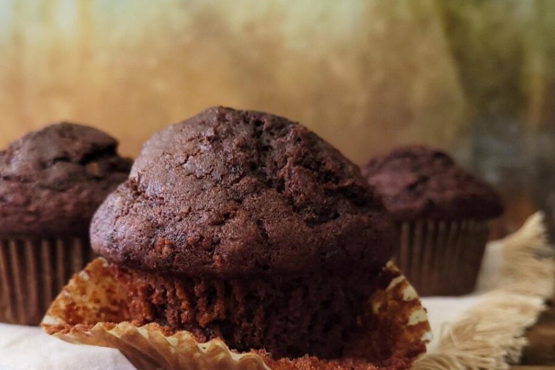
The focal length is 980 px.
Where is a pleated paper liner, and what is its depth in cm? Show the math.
Location: (228, 367)
Edge pixels: (44, 327), (422, 352)
Size in pixels = sqrt((422 - 44)^2 + (352 - 327)^2) = 379 px
Physical size: about 9.9 cm
Distance = focal length * physical size / size in pixels = 980 * 9.9 / 379 = 25.6 cm
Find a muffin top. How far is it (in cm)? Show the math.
Location: (240, 202)
Edge pixels: (106, 199), (380, 204)
Size in pixels = sqrt((380 - 106)^2 + (204 - 199)^2) = 274 px
Physical size: about 7.1 cm
Distance = focal length * physical size / size in pixels = 980 * 7.1 / 274 = 25.4 cm
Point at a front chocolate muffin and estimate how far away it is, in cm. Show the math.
Location: (245, 264)
Edge pixels: (92, 245), (413, 292)
Size in pixels = sqrt((413 - 92)^2 + (292 - 245)^2) = 324 px
Physical size: about 8.5 cm
Distance = focal length * physical size / size in pixels = 980 * 8.5 / 324 = 25.7 cm
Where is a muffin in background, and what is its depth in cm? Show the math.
Location: (434, 217)
Edge pixels: (404, 146), (466, 294)
Size in pixels = sqrt((466 - 404)^2 + (294 - 146)^2) = 160 px
Physical size: about 6.3 cm
Distance = focal length * physical size / size in pixels = 980 * 6.3 / 160 = 38.6 cm
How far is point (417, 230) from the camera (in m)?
0.38
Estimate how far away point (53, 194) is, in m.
0.31
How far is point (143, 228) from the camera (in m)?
0.25
